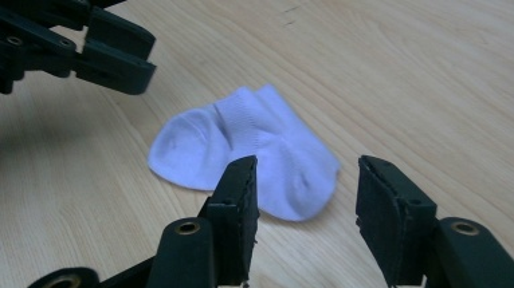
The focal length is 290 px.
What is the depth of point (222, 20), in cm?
30.6
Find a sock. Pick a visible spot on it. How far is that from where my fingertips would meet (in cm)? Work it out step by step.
Where the fingertips would meet: pixel (307, 177), depth ≈ 11.2 cm
Sock: pixel (247, 125), depth ≈ 18.8 cm
Forward = object depth - fingertip depth = 18.8 - 11.2 = 7.6 cm
Right of the fingertips ≈ -3.2 cm
Down from the fingertips ≈ -2.9 cm
Total distance = √(forward² + right² + down²) = √(7.6² + (-3.2)² + (-2.9)²) = 8.7 cm
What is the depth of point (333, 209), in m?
0.179
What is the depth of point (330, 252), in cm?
16.4
